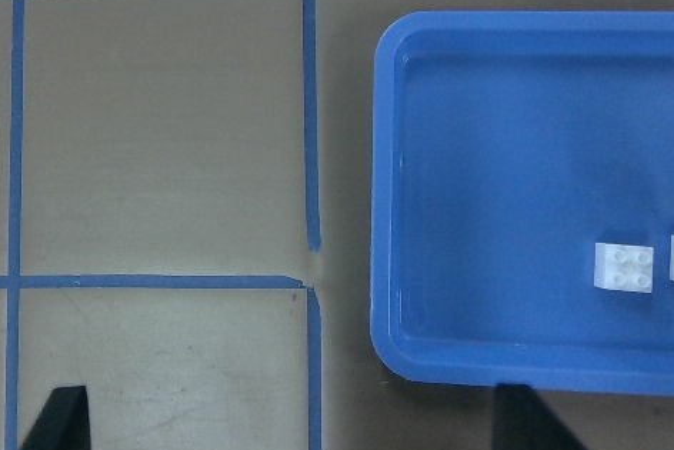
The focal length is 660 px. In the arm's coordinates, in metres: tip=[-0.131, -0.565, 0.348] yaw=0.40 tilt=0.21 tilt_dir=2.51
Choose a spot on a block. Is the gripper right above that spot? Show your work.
Block: at (621, 265)
Spot straight below the gripper: (311, 263)
Offset right in the picture ~ 0.218 m
Offset up in the picture ~ 0.001 m
Picture right, in the arm's axes = (cos(yaw), sin(yaw)) = (cos(0.40), sin(0.40)) = (0.921, 0.389)
Picture up, in the arm's axes = (-sin(yaw), cos(yaw)) = (-0.389, 0.921)
Move = offset right * picture right + offset up * picture up = 0.218 * (0.921, 0.389) + 0.001 * (-0.389, 0.921) = (0.200, 0.086) m
Goal = tip + move = (-0.131, -0.565) + (0.200, 0.086) = (0.069, -0.479) m
Length of the move = sqrt(0.200**2 + 0.086**2) = 0.218 m
Lined up (within 0.02 m)? 0.218 >= 0.02, so no
